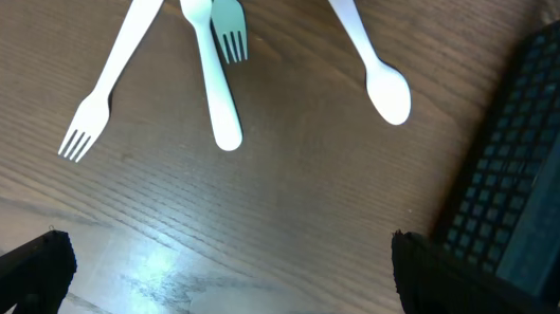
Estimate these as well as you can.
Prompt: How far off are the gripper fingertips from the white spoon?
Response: 24.3 cm

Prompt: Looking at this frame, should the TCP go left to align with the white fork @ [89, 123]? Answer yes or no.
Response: Yes

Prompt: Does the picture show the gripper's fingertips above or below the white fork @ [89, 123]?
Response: Below

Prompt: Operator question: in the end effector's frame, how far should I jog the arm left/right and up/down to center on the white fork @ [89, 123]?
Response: Left: 11.5 cm and down: 4.8 cm

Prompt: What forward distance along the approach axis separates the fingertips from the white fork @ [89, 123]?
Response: 18.6 cm

